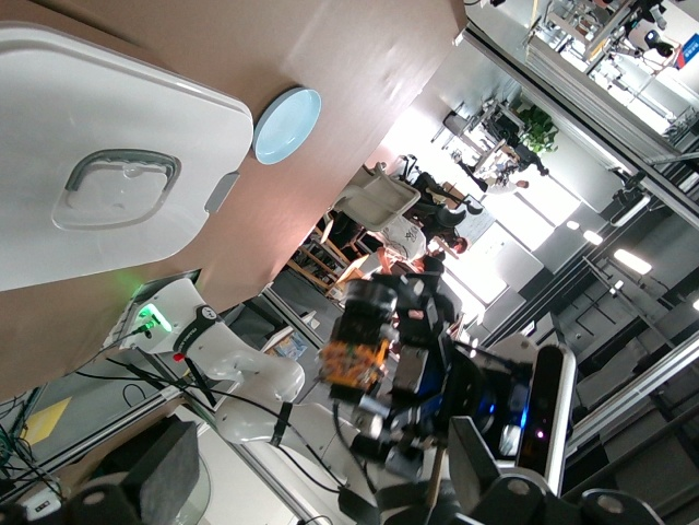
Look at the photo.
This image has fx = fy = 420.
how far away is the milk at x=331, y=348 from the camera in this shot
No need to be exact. No milk visible.
Find any box. Give the pixel, then the depth in centimeters. x=66, y=98, 30 cm
